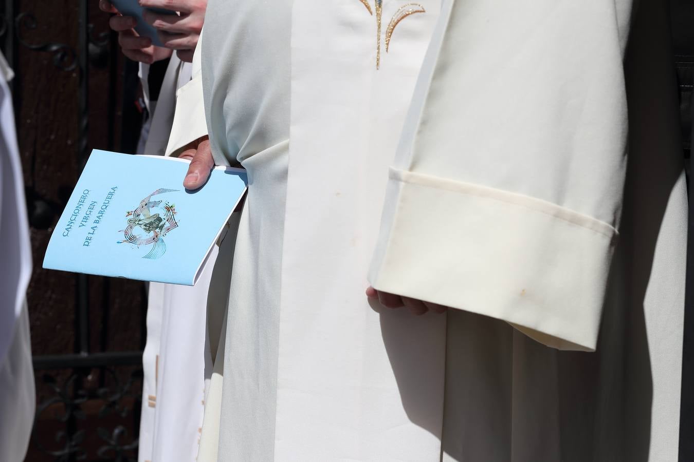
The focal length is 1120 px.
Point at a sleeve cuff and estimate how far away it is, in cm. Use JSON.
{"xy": [496, 256], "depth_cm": 106.5}
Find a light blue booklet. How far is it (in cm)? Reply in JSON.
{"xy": [143, 219], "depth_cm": 128.5}
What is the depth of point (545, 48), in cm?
108.3
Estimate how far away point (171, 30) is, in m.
1.595
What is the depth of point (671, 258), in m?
1.201
